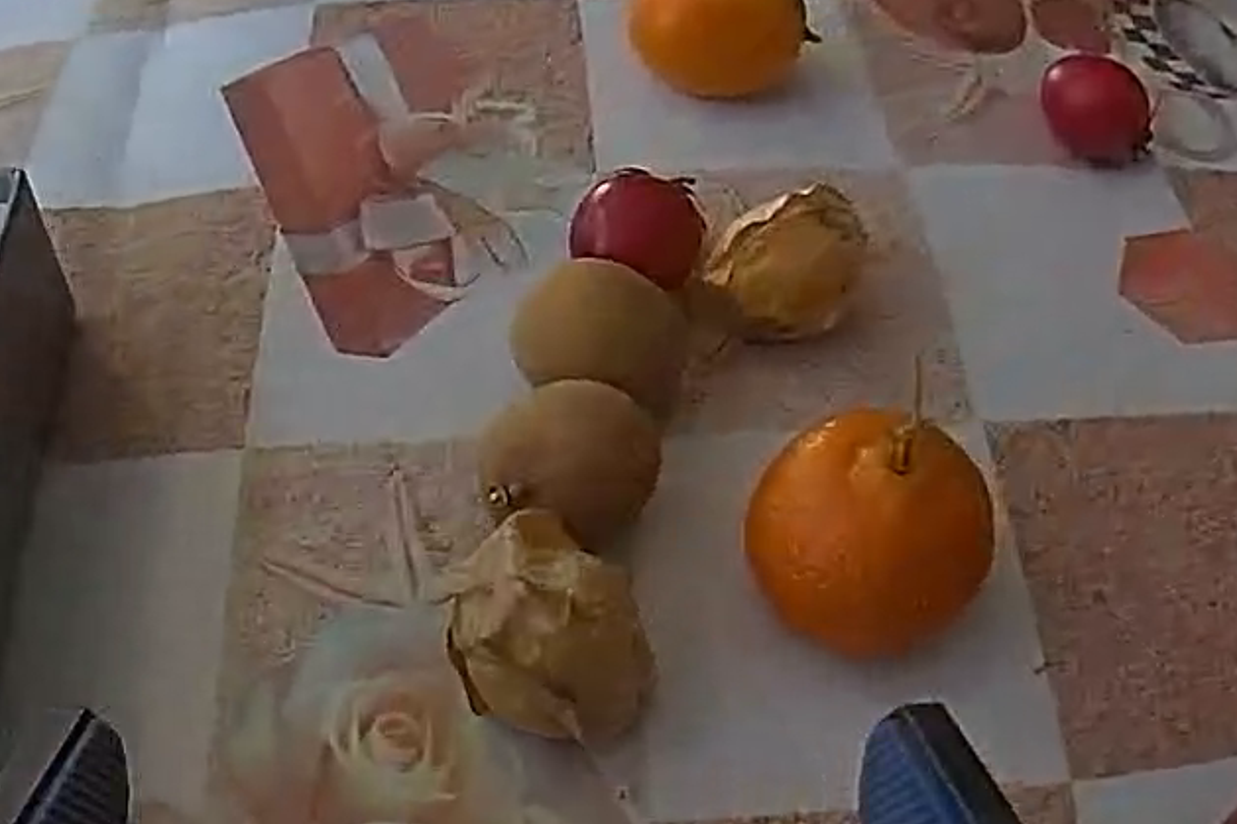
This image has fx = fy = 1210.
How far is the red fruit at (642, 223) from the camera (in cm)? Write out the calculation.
True span ≈ 2.3 cm
Endpoints: (580, 200), (703, 247)
Span in pixels = √((703 - 580)² + (247 - 200)²) = 132 px
Depth = focal length · true span / span in pixels = 1210 · 2.3 / 132 = 21.1 cm
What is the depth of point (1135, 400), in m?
0.20
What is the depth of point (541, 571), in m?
0.16
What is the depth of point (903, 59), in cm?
25.8
